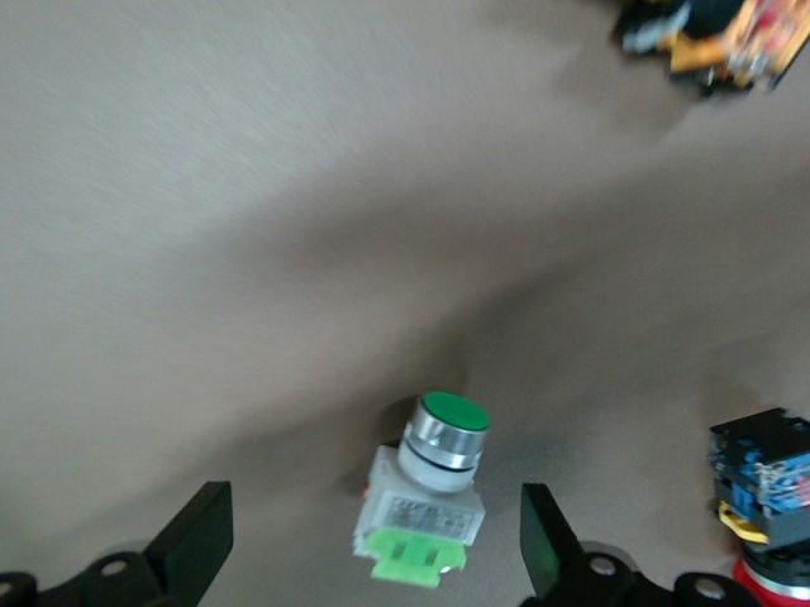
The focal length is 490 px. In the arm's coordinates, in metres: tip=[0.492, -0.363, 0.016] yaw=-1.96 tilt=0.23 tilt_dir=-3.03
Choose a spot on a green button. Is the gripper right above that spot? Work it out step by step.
Green button: at (428, 500)
Going straight down, the gripper lands at: (378, 494)
Gap right in the image ~ 0.017 m
Gap up in the image ~ -0.001 m
Image right, in the arm's axes = (cos(yaw), sin(yaw)) = (cos(-1.96), sin(-1.96)) = (-0.379, -0.925)
Image up, in the arm's axes = (-sin(yaw), cos(yaw)) = (0.925, -0.379)
Move = gap right * image right + gap up * image up = 0.017 * (-0.379, -0.925) + (-0.001) * (0.925, -0.379) = (-0.007, -0.015) m
New position = tip + move = (0.492, -0.363) + (-0.007, -0.015) = (0.485, -0.378) m
Length of the move = sqrt((-0.007)**2 + (-0.015)**2) = 0.017 m
Lined up (within 0.02 m)? 0.017 < 0.02, so yes
